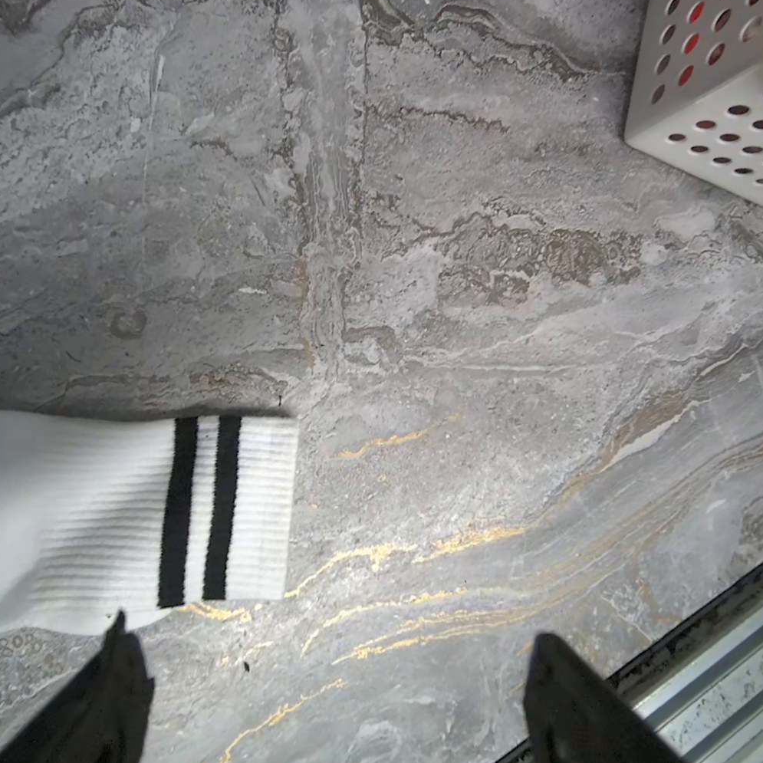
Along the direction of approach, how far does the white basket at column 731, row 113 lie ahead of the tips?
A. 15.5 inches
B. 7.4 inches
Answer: B.
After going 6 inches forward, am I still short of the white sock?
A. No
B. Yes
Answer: A.
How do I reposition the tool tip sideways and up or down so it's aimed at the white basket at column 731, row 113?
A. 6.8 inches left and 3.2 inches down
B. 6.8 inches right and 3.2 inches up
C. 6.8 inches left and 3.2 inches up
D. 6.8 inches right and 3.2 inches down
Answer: B.
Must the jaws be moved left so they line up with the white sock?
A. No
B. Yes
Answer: B.
